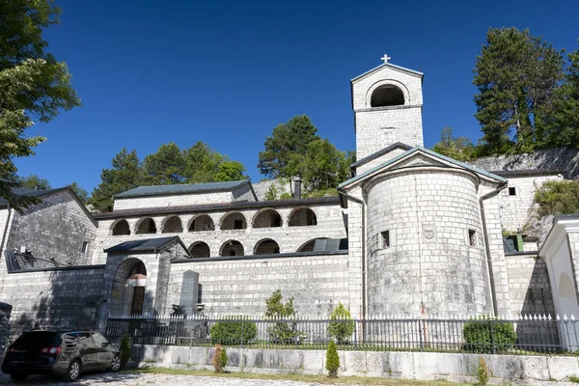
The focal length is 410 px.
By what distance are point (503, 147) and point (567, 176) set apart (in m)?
6.22

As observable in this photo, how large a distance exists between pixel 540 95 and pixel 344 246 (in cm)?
2696

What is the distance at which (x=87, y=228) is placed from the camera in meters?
28.7

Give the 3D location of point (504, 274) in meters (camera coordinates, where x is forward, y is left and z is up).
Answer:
(13.69, -7.19, -2.73)

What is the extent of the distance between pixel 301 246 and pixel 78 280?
1332cm

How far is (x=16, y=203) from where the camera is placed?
10.5 meters

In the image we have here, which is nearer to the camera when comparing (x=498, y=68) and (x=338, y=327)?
(x=338, y=327)

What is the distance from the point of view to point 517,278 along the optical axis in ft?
47.2

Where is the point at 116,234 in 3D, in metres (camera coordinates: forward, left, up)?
(31.73, 13.44, -3.18)

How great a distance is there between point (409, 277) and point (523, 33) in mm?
33918

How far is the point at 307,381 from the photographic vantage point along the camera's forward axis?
9.22 meters

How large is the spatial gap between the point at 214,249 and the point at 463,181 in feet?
61.0

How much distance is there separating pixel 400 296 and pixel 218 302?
7.49m

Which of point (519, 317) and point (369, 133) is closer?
point (519, 317)

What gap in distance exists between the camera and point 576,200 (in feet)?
80.1

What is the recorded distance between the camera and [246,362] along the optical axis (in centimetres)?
1078

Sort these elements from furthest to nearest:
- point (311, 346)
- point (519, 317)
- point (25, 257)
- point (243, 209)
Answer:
point (243, 209) > point (25, 257) > point (519, 317) > point (311, 346)

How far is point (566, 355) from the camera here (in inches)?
350

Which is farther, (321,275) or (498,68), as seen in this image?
(498,68)

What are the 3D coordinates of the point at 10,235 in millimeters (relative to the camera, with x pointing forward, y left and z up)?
(22172, 15150, -2329)

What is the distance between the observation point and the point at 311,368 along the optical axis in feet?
33.4

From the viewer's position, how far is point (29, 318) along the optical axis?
19.4m

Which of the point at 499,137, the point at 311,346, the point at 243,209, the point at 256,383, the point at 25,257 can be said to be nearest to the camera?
the point at 256,383
